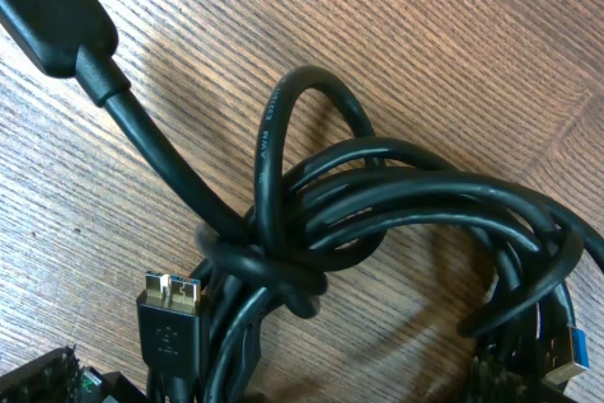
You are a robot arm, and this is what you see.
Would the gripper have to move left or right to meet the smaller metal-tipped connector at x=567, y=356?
I'd say right.

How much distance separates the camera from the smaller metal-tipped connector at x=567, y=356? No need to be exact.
4 inches.

